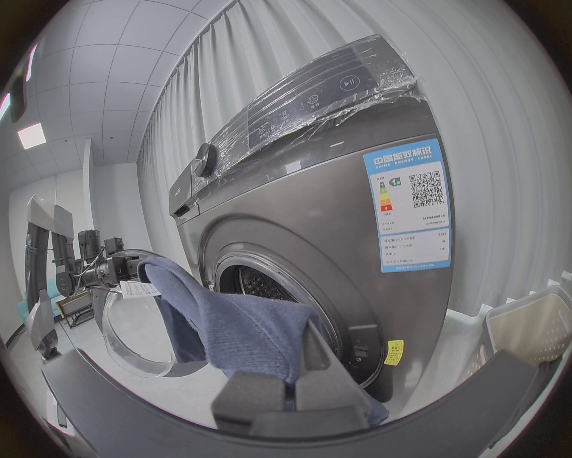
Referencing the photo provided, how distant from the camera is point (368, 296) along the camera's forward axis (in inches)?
5.82

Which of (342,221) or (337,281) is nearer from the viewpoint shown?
(342,221)

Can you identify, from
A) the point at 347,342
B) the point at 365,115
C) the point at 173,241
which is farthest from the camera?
the point at 173,241

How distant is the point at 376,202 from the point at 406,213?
0.03m

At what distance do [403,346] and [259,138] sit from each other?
11.99 inches

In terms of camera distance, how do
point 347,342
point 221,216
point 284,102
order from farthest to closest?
point 221,216 → point 347,342 → point 284,102

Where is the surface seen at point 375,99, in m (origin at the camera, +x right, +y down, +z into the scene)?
(0.071, -0.104, 0.092)

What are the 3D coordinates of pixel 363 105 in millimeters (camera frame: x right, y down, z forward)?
(63, -101, 99)

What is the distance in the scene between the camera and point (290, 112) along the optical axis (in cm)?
13.8

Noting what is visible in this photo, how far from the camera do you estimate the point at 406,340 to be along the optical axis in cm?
12.8

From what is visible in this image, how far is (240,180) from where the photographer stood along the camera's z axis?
0.672ft

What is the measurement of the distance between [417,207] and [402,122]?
2.81 inches

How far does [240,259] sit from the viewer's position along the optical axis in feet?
0.86

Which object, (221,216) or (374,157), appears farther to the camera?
(221,216)

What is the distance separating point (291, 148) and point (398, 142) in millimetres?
101

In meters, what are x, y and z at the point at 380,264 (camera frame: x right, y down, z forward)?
(0.090, 0.034, 0.133)

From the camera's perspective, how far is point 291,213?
0.18 metres

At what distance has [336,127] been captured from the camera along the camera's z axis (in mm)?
121

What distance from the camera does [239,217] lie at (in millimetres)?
236

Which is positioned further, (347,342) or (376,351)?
(347,342)

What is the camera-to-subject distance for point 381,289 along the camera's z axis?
0.14 m

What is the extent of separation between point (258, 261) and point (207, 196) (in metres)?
0.15

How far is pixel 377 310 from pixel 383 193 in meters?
0.12
